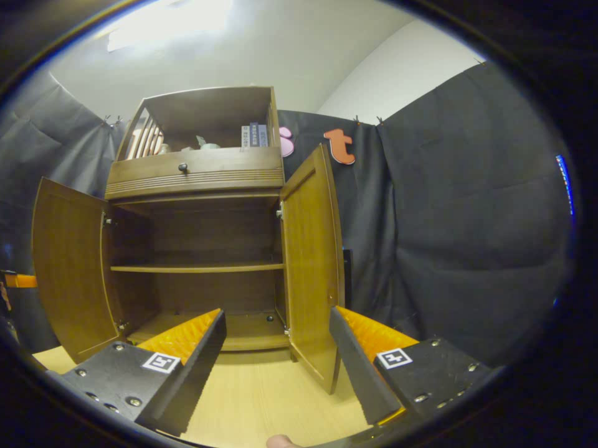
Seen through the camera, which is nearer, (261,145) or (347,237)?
(261,145)

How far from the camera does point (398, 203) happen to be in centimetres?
108.2

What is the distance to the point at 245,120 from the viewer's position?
880 millimetres

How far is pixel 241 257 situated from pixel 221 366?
51.0cm

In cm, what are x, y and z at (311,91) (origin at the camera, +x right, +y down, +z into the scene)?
(24.3, -213.9, 224.0)

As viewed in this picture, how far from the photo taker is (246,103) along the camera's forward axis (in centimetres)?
75.6

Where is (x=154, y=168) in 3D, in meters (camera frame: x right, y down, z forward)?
(-0.428, -0.198, 0.464)

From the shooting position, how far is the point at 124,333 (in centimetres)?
35.4

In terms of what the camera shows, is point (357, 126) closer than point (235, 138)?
No

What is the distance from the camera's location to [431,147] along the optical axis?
34.00 inches

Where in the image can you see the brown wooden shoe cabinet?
[196,177]

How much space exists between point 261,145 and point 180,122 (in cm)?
49.3

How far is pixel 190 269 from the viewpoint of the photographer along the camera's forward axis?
1.561 ft

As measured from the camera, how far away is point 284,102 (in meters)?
2.442

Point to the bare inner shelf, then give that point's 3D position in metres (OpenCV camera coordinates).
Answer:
(196, 267), at (-0.292, 0.144, 0.505)

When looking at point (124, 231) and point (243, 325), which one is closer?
point (124, 231)

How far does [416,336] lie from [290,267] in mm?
931

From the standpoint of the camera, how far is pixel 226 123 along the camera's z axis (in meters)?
0.878

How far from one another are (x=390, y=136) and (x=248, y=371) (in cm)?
163.6
